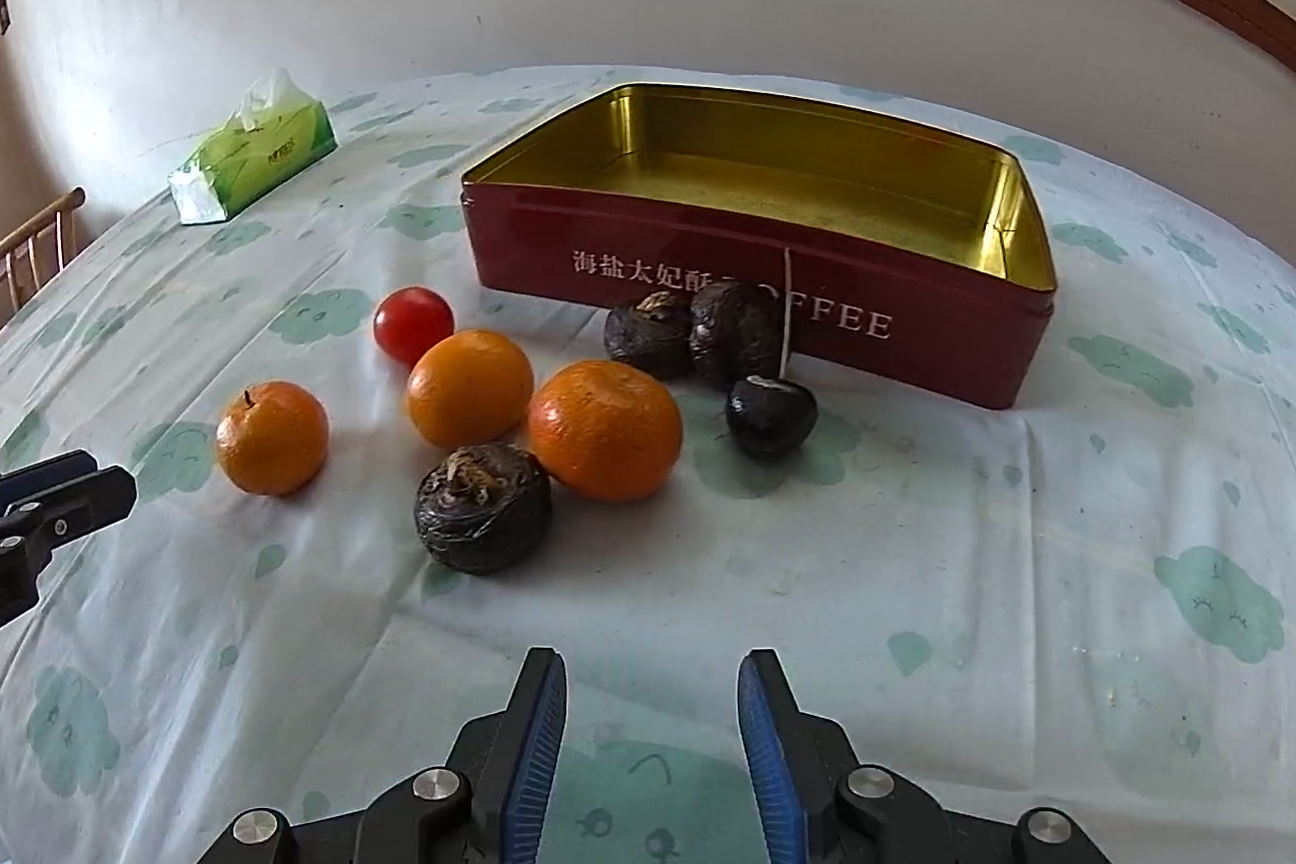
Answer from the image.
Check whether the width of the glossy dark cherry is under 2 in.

yes

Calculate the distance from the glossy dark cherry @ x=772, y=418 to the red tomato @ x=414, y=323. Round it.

5 in

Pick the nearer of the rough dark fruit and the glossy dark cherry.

the rough dark fruit

